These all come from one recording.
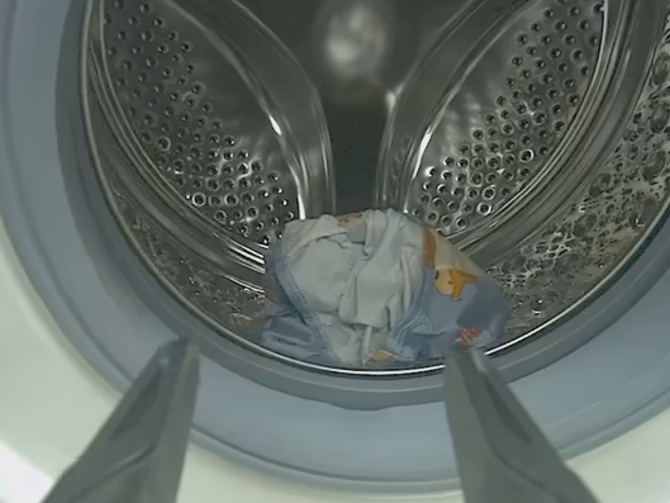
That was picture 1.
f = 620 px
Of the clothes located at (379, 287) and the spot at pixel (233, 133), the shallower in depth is the clothes located at (379, 287).
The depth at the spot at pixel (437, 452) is 29 cm.
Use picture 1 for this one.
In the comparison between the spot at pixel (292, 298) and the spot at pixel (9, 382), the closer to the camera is the spot at pixel (9, 382).
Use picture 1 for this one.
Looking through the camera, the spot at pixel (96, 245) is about 24 cm away.
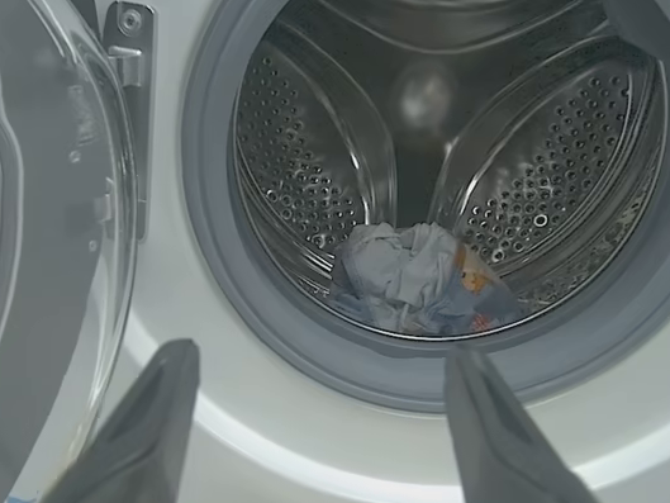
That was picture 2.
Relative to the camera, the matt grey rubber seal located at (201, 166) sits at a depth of 35 cm.
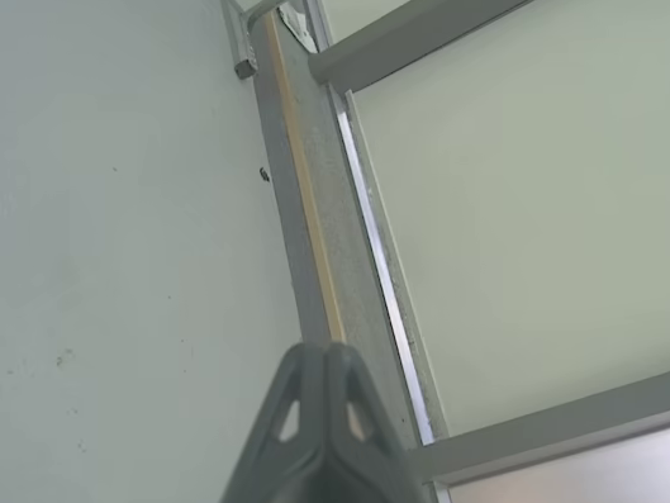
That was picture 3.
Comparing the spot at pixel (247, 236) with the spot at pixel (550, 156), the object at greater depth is the spot at pixel (550, 156).
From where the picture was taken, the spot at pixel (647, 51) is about 137 cm away.
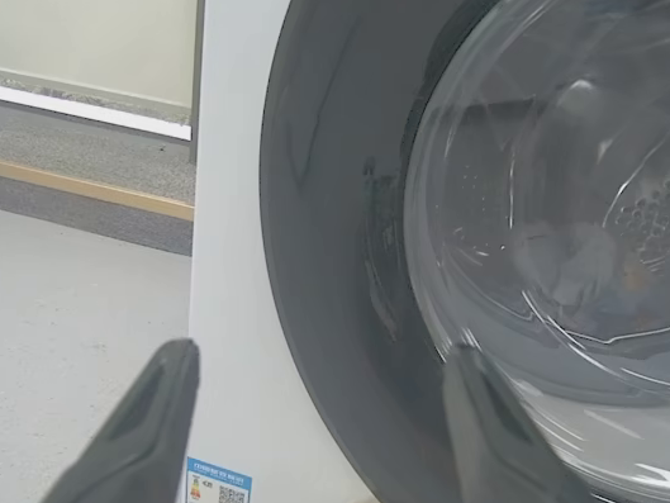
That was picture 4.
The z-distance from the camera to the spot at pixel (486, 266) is 42 cm.
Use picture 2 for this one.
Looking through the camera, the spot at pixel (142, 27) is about 32 cm away.
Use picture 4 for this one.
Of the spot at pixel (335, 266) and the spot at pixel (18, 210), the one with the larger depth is the spot at pixel (18, 210).
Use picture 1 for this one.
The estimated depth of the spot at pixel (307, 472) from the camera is 28 cm.
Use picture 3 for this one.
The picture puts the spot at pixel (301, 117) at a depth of 140 cm.
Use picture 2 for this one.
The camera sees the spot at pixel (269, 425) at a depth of 42 cm.
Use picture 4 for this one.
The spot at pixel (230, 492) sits 51 cm from the camera.
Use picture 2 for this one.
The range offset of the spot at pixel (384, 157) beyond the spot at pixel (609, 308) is 27 cm.
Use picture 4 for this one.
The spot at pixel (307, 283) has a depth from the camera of 39 cm.
